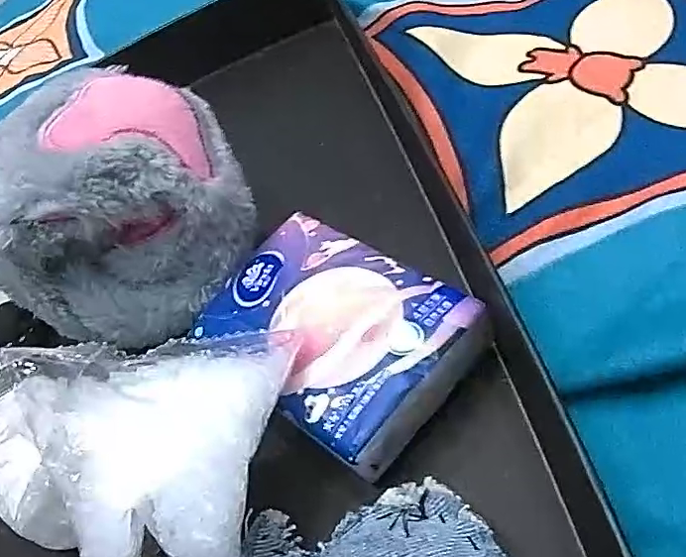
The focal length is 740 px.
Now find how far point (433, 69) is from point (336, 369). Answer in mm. 147 mm
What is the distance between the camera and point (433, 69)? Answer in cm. 27.7 cm
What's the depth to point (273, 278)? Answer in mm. 206 mm
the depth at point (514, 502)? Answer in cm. 16.4 cm
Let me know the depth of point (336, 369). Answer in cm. 17.9 cm
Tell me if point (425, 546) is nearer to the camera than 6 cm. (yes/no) no
